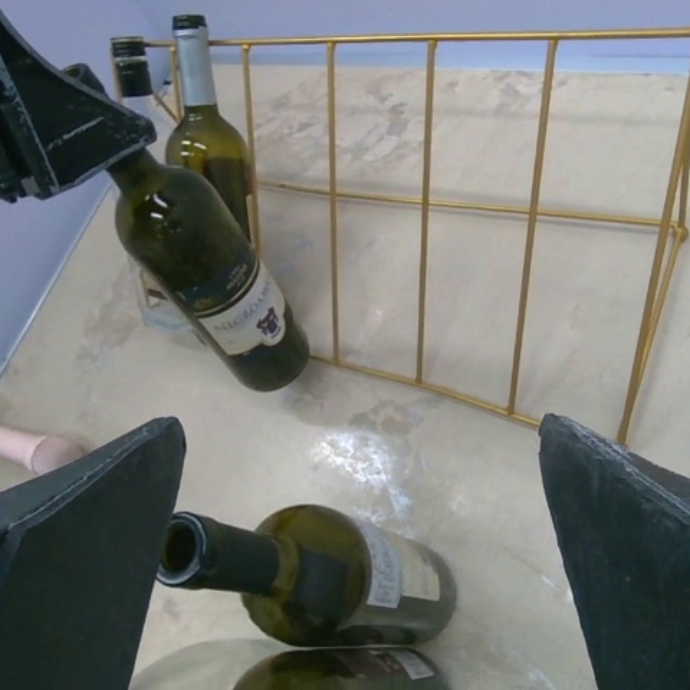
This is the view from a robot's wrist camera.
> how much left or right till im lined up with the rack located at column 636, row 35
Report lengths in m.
0.162 metres right or so.
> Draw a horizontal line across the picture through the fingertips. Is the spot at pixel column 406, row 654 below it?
Yes.
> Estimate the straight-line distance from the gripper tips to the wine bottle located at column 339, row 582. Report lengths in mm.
The wine bottle located at column 339, row 582 is 190 millimetres away.
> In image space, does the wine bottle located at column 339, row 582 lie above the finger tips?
No.
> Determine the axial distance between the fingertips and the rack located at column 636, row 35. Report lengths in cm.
30.0 centimetres in the pointing direction.
